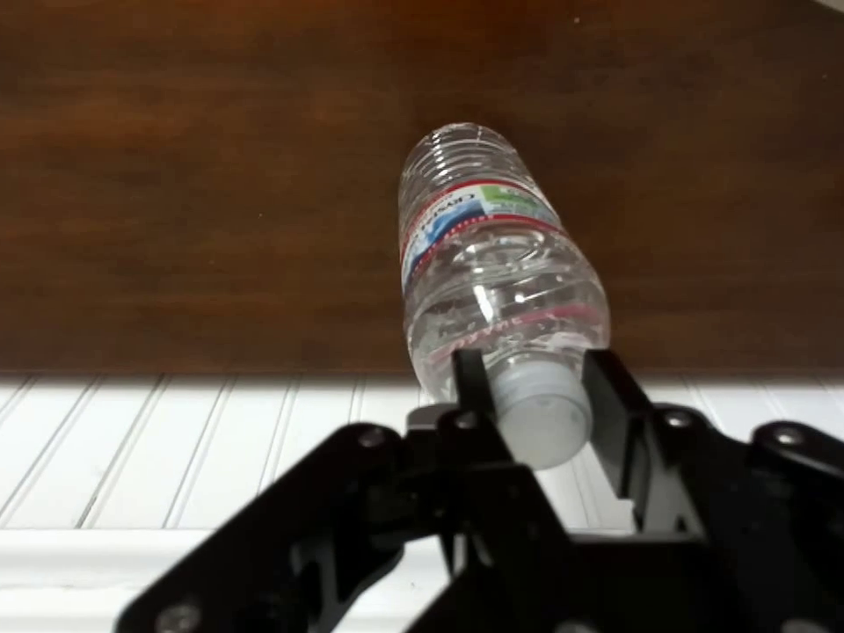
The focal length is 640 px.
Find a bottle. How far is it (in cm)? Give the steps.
Location: (502, 287)
Opposite edges: (404, 302), (603, 289)
Apparent size = √((603 − 404)² + (302 − 289)²) = 199 px
True size ≈ 6.2 cm
Distance = focal length × true size / apparent size = 640 × 6.2 / 199 = 19.9 cm
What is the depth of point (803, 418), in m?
0.40
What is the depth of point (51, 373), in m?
0.41
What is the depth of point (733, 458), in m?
0.12
